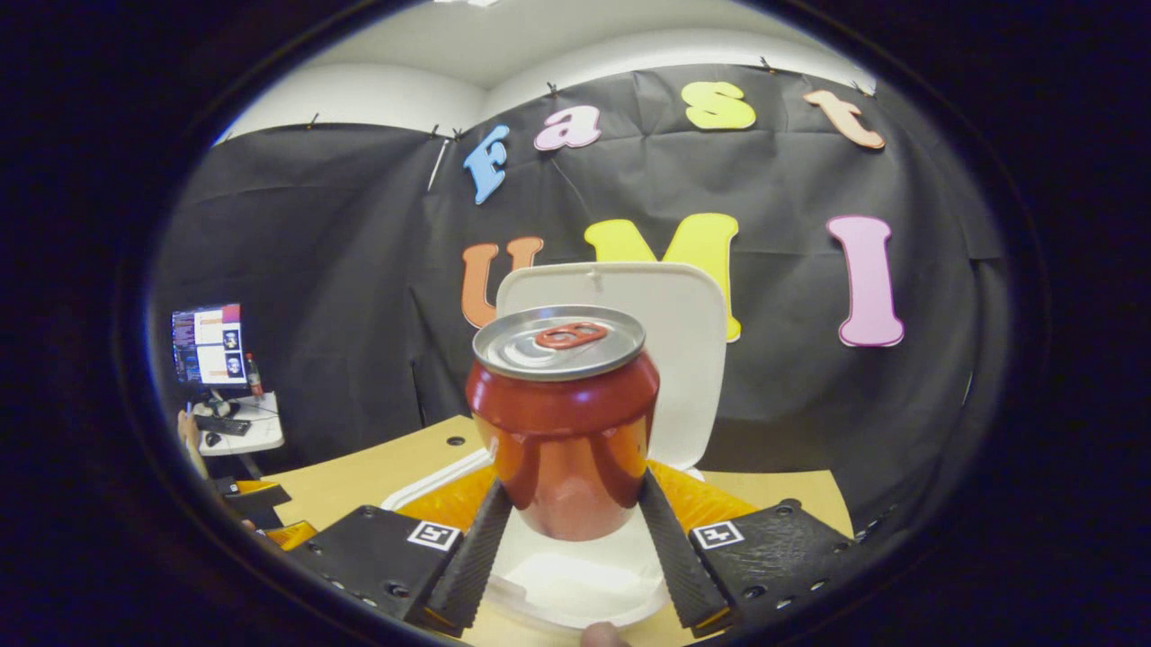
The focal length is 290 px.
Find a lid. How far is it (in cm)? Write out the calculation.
Pixel: (561, 342)
Edges: (473, 342), (643, 342)
Apparent size = 643 − 473 = 170 px
Real size ≈ 5.2 cm
Distance from the camera = focal length × real size / apparent size = 290 × 5.2 / 170 = 8.9 cm
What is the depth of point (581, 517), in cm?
9.4
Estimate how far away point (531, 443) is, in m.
0.073
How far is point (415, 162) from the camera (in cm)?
91.4
